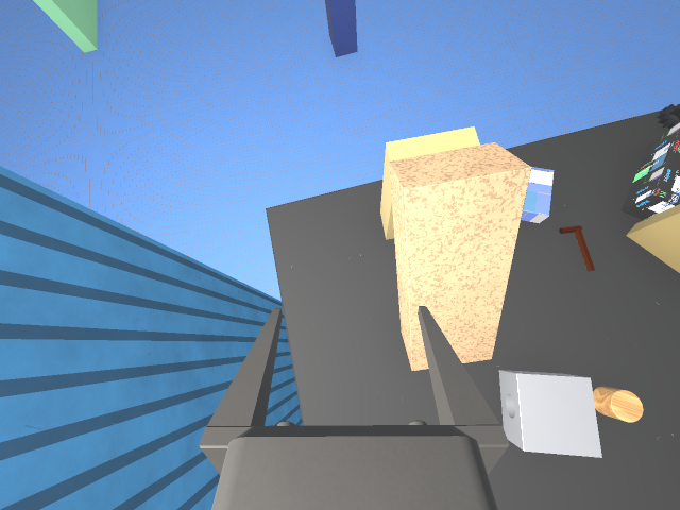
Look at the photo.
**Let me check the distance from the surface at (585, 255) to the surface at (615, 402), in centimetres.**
About 14.3 cm.

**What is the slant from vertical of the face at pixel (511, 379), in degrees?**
About 0 deg.

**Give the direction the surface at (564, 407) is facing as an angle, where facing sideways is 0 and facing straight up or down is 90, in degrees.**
About 90 deg.

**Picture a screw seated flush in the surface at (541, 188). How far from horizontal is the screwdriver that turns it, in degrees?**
About 90 deg.

